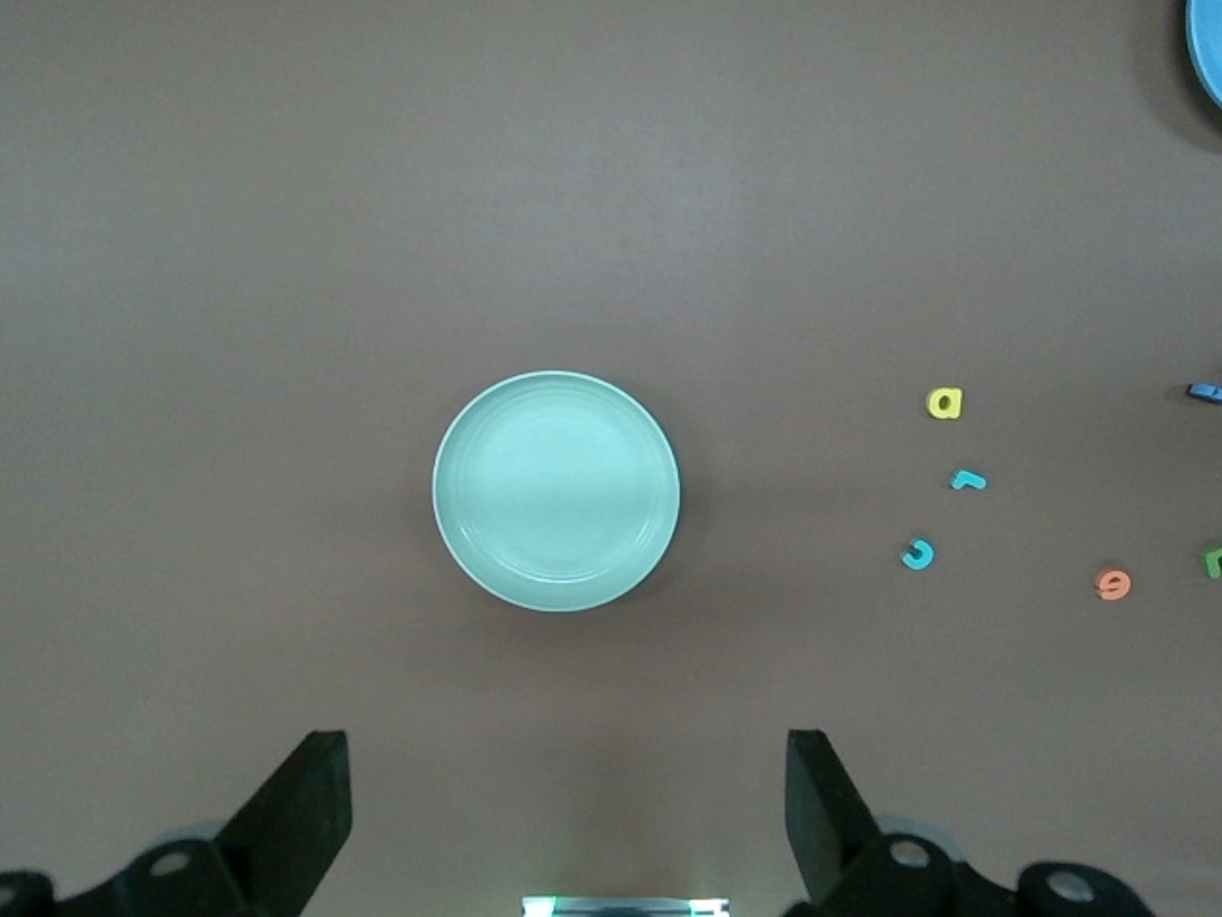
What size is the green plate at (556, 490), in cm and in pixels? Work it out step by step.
Physical span ≈ 19.9 cm
Edges: (432, 491), (680, 491)
Apparent span = 680 - 432 = 248 px
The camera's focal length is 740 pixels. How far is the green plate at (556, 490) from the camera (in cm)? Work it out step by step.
Distance = focal length × physical span / apparent span = 740 × 19.9 / 248 = 59.4 cm
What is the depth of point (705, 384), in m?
0.597
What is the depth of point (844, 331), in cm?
58.6
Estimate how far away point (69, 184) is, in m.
0.578
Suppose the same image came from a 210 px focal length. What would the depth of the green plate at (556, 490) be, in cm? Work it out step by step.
Distance = focal length × physical span / apparent span = 210 × 19.9 / 248 = 16.9 cm
